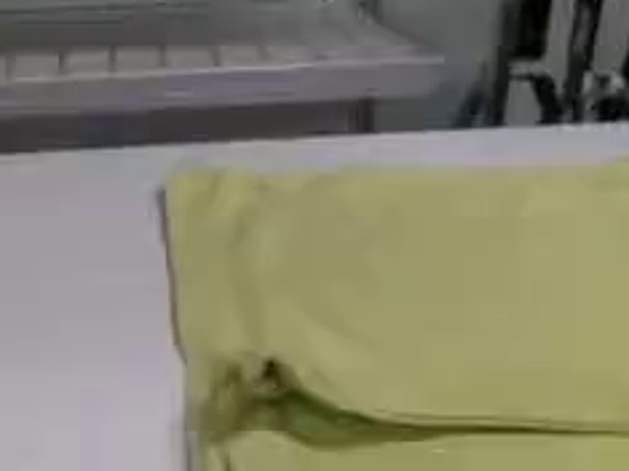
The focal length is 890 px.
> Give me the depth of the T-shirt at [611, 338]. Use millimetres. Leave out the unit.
331
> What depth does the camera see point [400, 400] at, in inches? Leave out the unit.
11.1
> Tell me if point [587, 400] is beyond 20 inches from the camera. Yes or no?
No.
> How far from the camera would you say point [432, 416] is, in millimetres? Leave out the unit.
275
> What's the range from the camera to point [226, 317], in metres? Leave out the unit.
0.327
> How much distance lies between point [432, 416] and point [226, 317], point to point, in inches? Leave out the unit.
3.6
